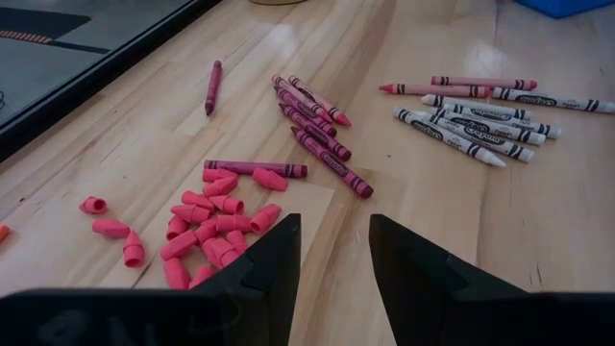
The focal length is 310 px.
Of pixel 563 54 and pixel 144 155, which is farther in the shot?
pixel 563 54

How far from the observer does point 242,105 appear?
292 millimetres

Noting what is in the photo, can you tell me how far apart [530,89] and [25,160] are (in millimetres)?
440

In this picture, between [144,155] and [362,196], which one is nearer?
[362,196]

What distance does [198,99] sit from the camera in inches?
12.02

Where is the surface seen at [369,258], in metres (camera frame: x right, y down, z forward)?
(0.035, 0.047, 0.180)

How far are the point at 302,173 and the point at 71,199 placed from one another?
175mm

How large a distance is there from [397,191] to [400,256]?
5.32 inches

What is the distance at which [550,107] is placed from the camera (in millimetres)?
249

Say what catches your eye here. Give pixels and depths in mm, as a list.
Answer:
- loose crayons (317, 125): 252 mm

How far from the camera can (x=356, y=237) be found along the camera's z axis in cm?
18.9

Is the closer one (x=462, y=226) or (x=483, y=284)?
(x=483, y=284)

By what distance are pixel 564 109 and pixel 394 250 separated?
0.834 ft

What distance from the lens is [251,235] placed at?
19.2cm

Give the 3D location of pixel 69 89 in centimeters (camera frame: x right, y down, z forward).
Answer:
(-24.4, -8.7, 31.3)

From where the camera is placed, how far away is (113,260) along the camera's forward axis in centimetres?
19.3

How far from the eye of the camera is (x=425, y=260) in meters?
0.071

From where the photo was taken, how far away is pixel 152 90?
1.065 ft
